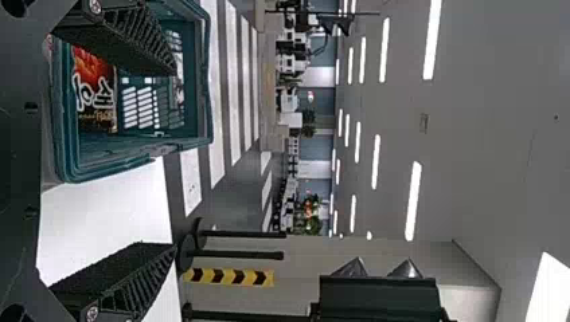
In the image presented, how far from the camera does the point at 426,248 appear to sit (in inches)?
117.51

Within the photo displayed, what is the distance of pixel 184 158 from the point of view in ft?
8.476

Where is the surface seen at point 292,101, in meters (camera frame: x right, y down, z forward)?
(0.230, -1.863, 9.299)

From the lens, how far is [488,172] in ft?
8.448

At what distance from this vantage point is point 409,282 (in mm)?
1768

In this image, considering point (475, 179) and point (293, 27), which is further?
point (293, 27)

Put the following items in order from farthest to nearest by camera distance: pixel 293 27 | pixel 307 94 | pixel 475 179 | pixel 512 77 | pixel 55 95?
pixel 307 94
pixel 293 27
pixel 475 179
pixel 512 77
pixel 55 95

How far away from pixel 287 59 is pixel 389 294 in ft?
26.029

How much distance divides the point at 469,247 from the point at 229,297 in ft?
7.726

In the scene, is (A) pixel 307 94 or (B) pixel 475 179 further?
(A) pixel 307 94

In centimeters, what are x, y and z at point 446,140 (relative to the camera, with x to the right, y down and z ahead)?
(187.3, -22.6, 335.9)

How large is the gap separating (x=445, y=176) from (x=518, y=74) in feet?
4.603

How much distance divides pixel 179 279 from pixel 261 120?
182.71 inches

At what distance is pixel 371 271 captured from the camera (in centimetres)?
262.0

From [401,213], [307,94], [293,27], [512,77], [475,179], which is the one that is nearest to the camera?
[512,77]

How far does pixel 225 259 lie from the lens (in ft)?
8.933

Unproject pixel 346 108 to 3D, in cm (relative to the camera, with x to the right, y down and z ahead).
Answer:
(223.7, -190.1, 1070.7)

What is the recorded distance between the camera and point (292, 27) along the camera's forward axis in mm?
8522

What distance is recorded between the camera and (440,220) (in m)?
3.448

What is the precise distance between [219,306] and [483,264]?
241.3 cm

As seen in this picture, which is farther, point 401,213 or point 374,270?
point 401,213

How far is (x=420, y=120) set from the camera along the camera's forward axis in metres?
4.135

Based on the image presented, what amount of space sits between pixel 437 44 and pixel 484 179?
192.8cm
